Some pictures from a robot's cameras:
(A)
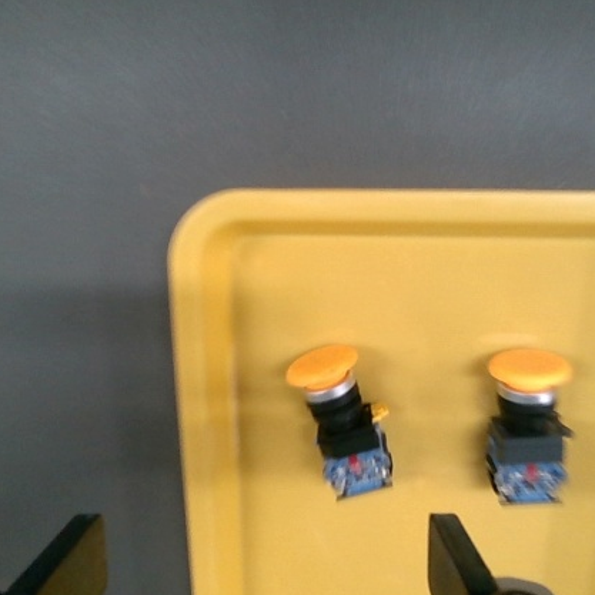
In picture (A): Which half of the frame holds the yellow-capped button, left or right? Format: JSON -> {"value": "right"}
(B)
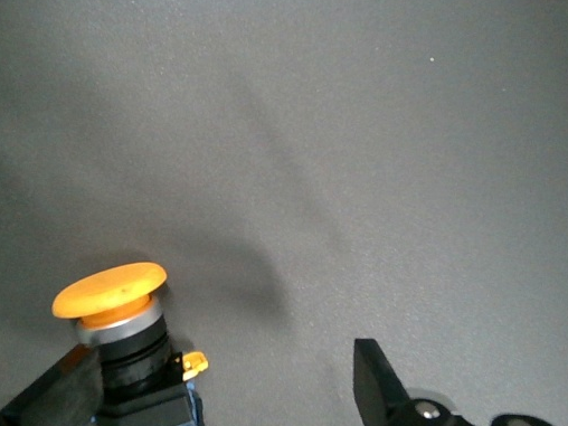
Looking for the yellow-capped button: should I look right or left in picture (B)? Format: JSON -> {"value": "left"}
